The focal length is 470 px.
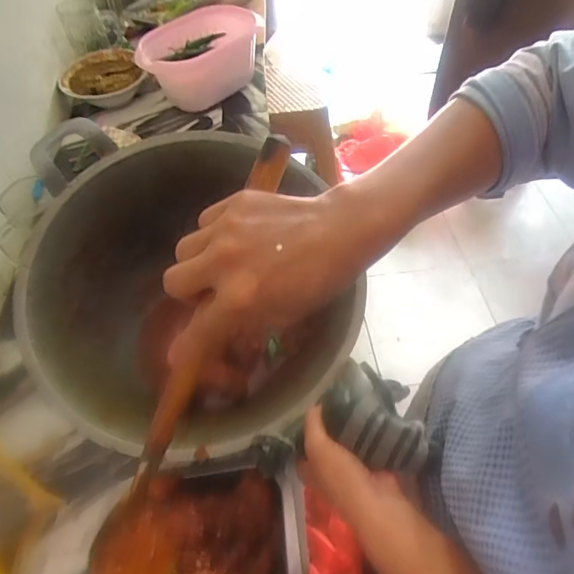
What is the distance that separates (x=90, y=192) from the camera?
1.831 ft

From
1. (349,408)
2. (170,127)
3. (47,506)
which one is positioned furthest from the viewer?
(170,127)

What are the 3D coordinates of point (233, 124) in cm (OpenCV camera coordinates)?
(-9.9, -30.1, 85.5)

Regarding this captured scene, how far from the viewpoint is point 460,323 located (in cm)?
156.2

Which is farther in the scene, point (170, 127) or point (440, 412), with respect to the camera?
point (170, 127)

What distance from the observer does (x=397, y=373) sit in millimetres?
1469

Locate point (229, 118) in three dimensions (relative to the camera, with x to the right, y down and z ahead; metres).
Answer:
(-0.105, -0.311, 0.853)

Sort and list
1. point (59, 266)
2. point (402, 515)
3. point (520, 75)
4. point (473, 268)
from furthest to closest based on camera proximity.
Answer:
point (473, 268) → point (59, 266) → point (402, 515) → point (520, 75)

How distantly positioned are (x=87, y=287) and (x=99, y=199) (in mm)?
106

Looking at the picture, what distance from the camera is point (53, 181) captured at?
55.6 centimetres

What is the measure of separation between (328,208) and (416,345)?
4.322 feet

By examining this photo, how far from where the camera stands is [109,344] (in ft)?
1.75

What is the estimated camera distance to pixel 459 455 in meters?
0.34

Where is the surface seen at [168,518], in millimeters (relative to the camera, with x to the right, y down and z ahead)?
(-102, 201, 417)

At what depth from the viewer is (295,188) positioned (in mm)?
559

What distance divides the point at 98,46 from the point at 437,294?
120.3cm

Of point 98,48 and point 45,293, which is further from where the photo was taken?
point 98,48

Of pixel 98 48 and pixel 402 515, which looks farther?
pixel 98 48

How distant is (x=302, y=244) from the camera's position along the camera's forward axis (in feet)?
0.89

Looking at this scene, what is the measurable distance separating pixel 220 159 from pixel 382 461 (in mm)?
396

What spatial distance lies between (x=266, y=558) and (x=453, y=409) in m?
0.22

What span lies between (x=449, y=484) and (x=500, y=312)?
54.64 inches

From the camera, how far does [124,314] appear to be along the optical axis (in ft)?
1.85
